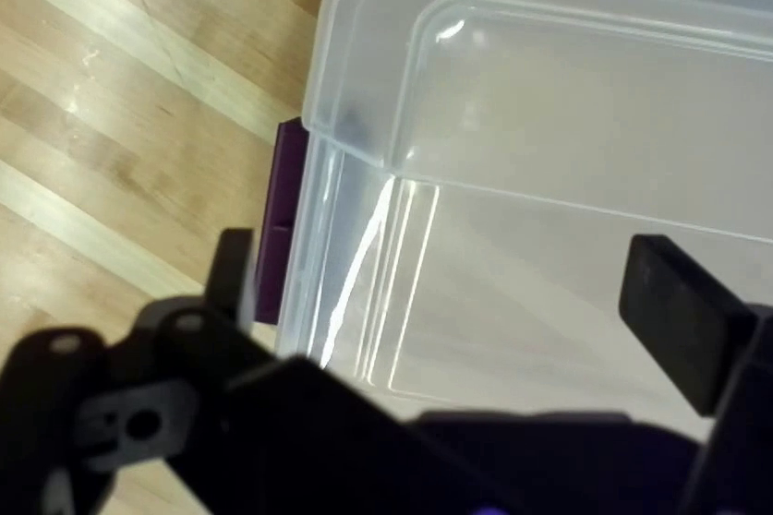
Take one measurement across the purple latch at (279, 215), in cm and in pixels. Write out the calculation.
Actual size: about 9.1 cm
Endpoints: (263, 321), (295, 119)
Size in pixels = sqrt((295 - 263)^2 + (321 - 119)^2) = 205 px
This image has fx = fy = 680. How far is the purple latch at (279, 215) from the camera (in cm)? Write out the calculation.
Depth = focal length * actual size / size in pixels = 680 * 9.1 / 205 = 30.2 cm
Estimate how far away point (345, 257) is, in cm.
26.7
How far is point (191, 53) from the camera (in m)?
0.403
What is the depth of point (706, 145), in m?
0.246
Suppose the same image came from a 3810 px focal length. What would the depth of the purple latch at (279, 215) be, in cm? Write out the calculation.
Depth = focal length * actual size / size in pixels = 3810 * 9.1 / 205 = 169.1 cm
